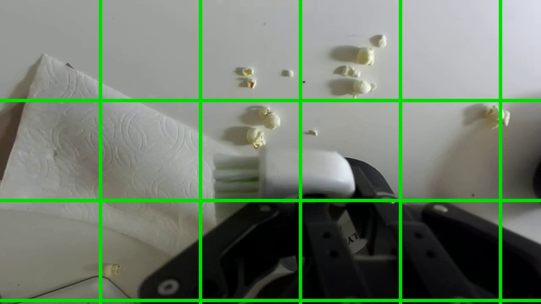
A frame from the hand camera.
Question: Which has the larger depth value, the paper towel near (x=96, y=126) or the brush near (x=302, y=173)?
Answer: The paper towel.

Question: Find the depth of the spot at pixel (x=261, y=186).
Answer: Approx. 13.5 cm.

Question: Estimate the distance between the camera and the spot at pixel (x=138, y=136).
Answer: Approx. 31.2 cm.

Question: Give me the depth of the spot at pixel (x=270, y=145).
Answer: Approx. 33.4 cm.

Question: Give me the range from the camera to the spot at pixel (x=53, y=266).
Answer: Approx. 40.9 cm.

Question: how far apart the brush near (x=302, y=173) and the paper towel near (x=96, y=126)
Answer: Approx. 24.7 cm.

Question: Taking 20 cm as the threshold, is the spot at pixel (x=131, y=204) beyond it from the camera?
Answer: Yes.

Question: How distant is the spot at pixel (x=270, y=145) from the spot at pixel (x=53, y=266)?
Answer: Approx. 33.5 cm.

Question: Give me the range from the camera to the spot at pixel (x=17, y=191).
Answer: Approx. 32.3 cm.

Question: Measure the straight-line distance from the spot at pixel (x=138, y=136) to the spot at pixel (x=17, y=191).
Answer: Approx. 14.2 cm.

